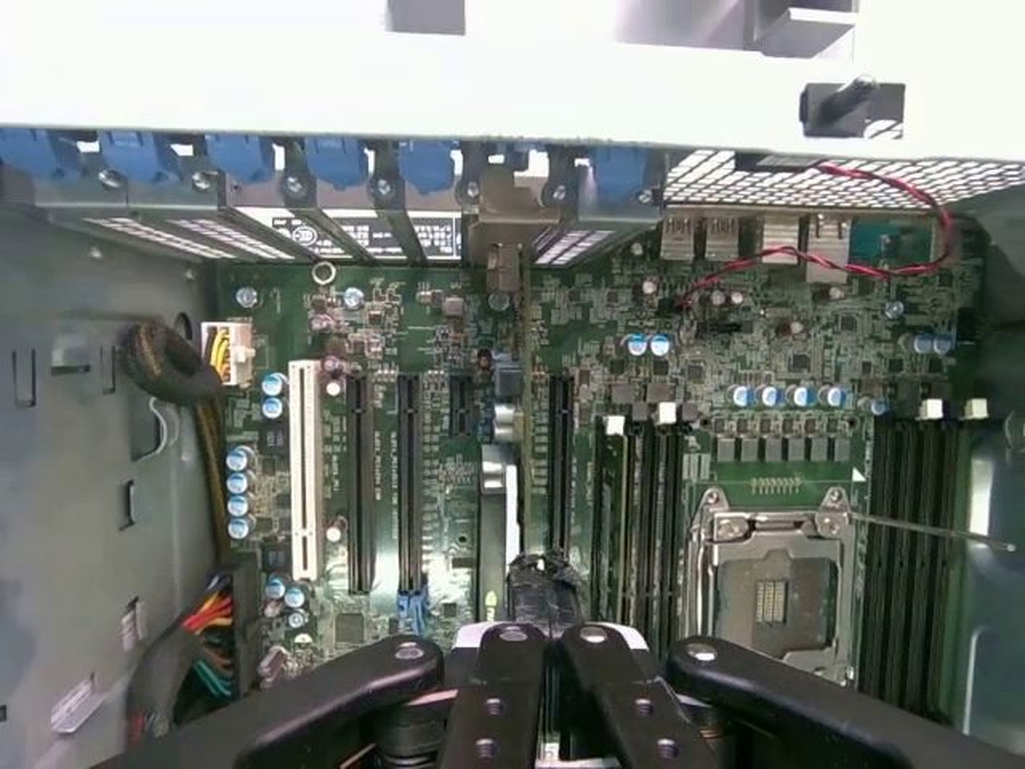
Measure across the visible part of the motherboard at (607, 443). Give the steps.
Real size ≈ 27.4 cm
Edges: (228, 438), (873, 448)
Size in pixels = √((873 − 228)² + (448 − 438)²) = 645 px
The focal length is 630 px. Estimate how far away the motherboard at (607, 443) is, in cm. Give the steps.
Depth = focal length × real size ÷ size in pixels = 630 × 27.4 ÷ 645 = 26.8 cm
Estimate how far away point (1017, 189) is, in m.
0.194
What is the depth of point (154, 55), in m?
0.100
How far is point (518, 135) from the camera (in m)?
0.106
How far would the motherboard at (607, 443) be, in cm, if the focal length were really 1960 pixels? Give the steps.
Depth = focal length × real size ÷ size in pixels = 1960 × 27.4 ÷ 645 = 83.3 cm
